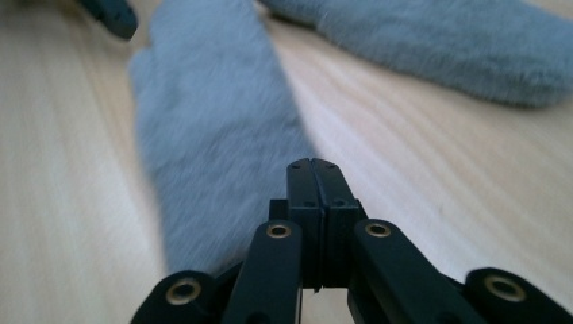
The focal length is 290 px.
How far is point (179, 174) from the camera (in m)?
0.165
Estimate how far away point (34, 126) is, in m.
0.192
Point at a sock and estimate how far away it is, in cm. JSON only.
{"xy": [222, 83], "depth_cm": 19.2}
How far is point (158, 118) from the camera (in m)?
0.185
